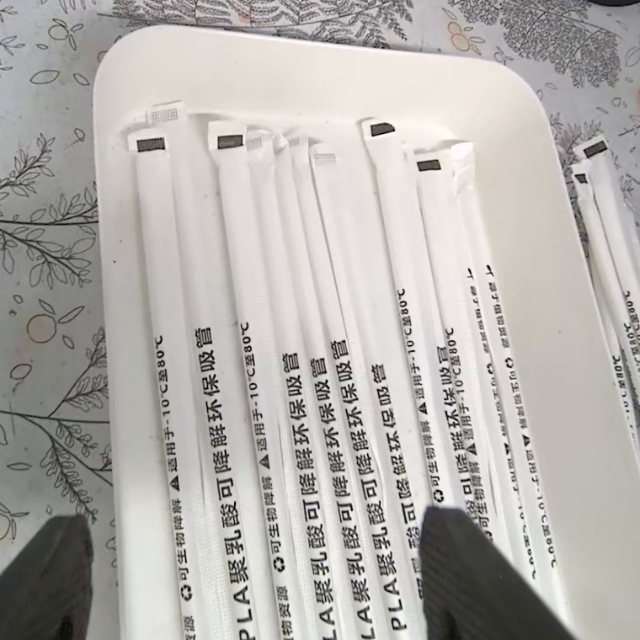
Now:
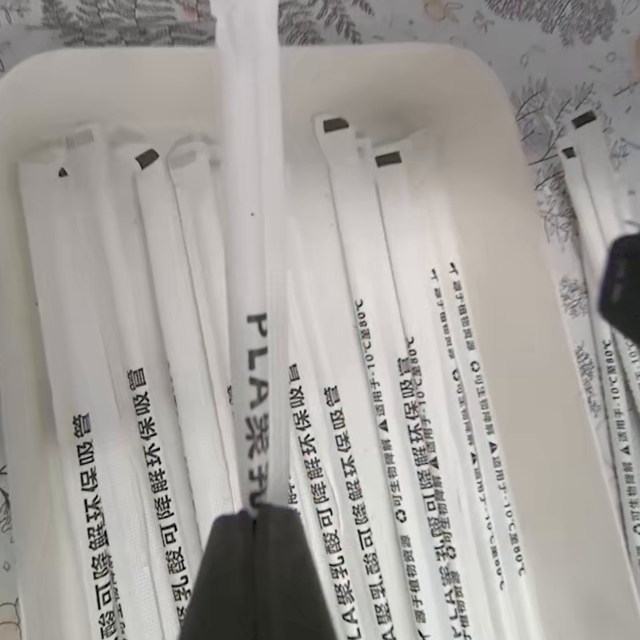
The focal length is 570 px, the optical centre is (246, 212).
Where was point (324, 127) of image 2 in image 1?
[371, 131]
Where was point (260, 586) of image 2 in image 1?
on the gripper
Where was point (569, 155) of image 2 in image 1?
[582, 181]
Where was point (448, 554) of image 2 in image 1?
hidden
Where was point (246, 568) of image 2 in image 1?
on the gripper
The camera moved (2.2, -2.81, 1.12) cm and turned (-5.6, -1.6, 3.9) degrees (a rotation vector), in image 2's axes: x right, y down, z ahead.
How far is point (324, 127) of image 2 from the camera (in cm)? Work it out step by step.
Same point in image 1: (371, 131)
Lens distortion: small
With the camera's turn undone = (371, 131) rotated by (5.6, 1.6, -3.9) degrees = (383, 63)
Shift in y = 63 − 127 = -64 px
Pixels from centre = 63 − 212 = -149 px
Depth = (focal length × move down − pixels from centre × move ahead) ÷ shift = (570 × (-2.81) − (-149) × 1.12) ÷ (-64) = (-1601.7 − (-166.88)) ÷ (-64) = -1434.82 ÷ (-64) = 22.4 cm
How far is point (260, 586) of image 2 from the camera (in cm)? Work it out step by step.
Same point in image 1: it moves with the camera, so can't triangulate
Depth by eye ≈ 7.4 cm
